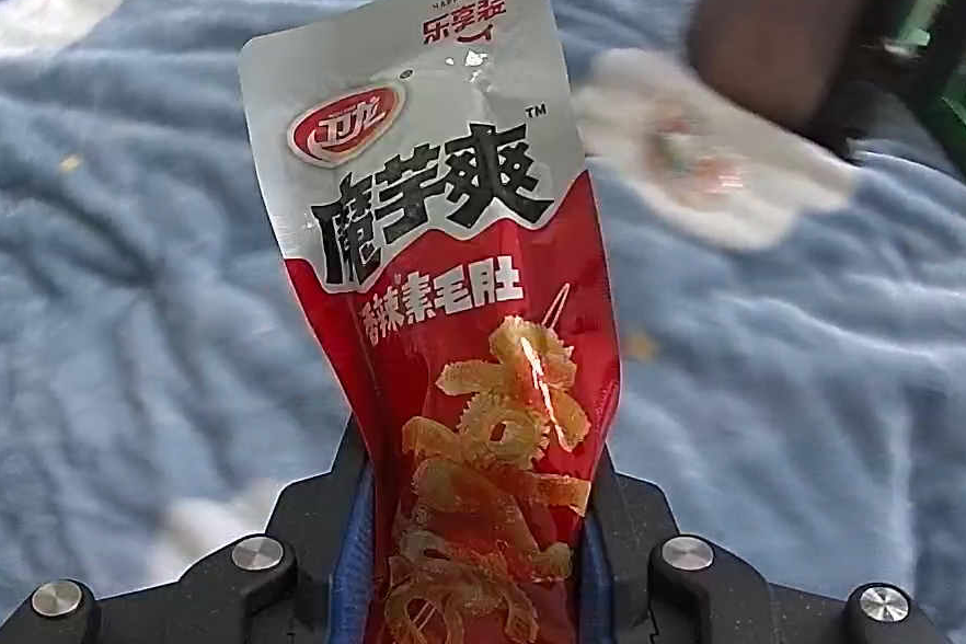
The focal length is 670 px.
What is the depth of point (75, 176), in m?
0.340
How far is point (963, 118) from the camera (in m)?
0.341
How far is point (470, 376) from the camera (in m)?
0.096
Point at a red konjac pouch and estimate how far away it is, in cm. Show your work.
Pixel: (452, 347)
Edges: (335, 374), (617, 345)
Size in pixels = √((617 − 335)² + (374 − 345)²) = 283 px
Actual size ≈ 4.5 cm
Distance from the camera = focal length × actual size ÷ size in pixels = 670 × 4.5 ÷ 283 = 10.7 cm
